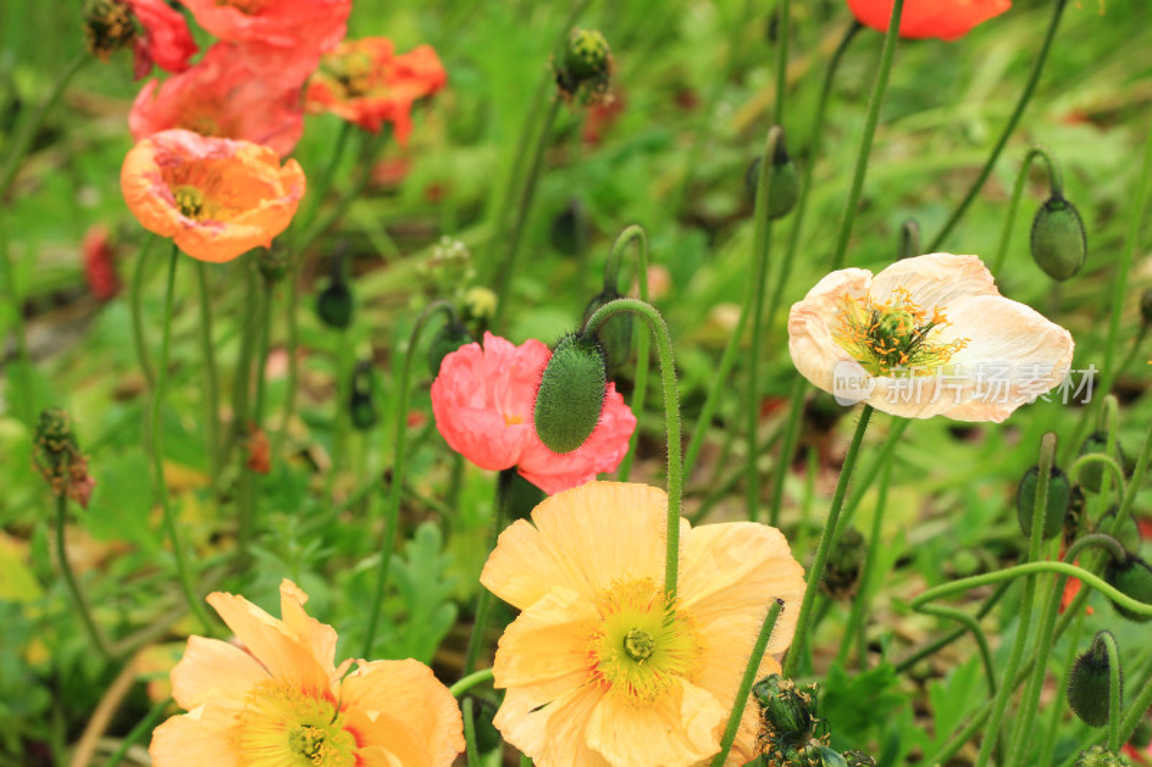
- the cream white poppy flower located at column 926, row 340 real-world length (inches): 2.8
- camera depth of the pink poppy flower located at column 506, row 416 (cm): 47.4
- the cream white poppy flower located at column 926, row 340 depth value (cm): 43.4
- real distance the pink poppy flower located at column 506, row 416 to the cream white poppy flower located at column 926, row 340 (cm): 11.6
